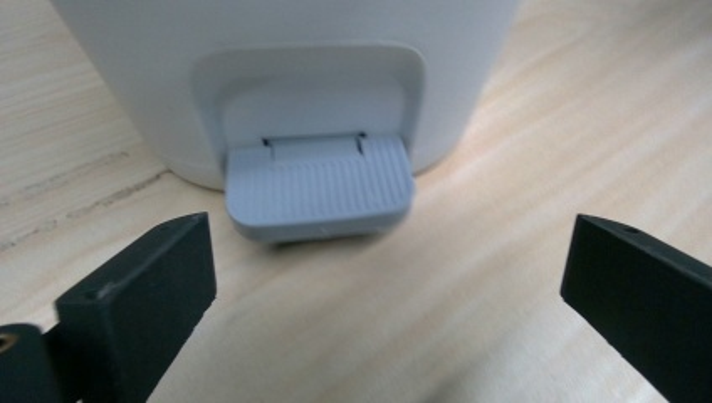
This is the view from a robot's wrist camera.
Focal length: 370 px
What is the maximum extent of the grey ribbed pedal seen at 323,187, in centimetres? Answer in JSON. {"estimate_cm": 6.6}
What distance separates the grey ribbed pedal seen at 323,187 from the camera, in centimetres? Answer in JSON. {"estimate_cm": 13.1}
